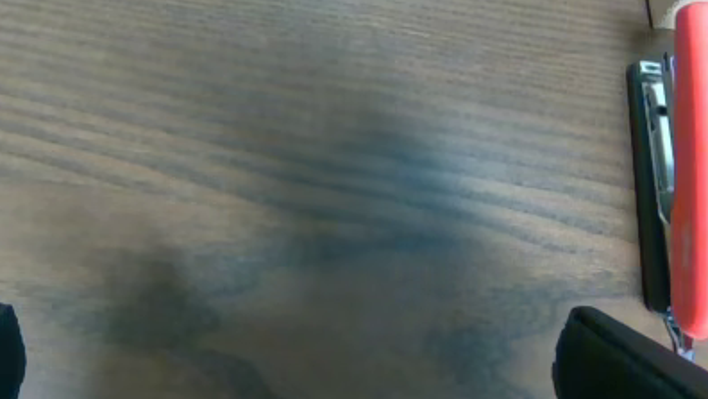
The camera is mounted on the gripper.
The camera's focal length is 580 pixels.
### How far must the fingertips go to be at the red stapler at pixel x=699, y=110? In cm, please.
14.4 centimetres.

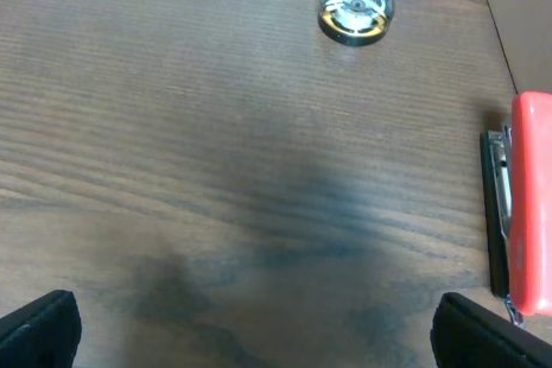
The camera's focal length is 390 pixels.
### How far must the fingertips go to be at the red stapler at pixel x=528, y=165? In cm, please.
14.3 centimetres.

